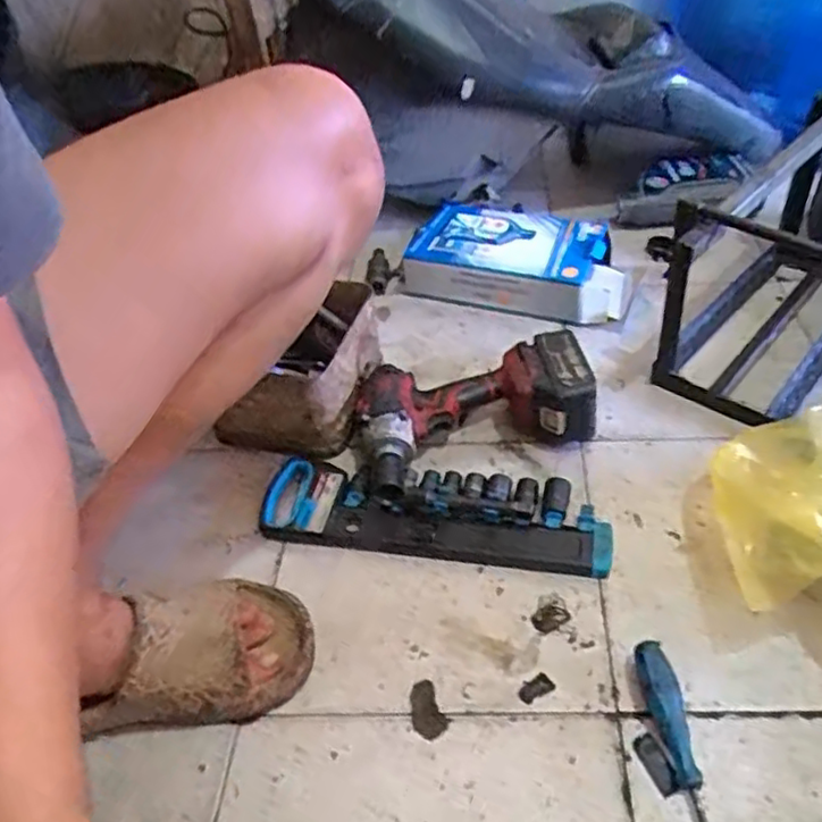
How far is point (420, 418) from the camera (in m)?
0.709
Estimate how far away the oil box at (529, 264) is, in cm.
95.3
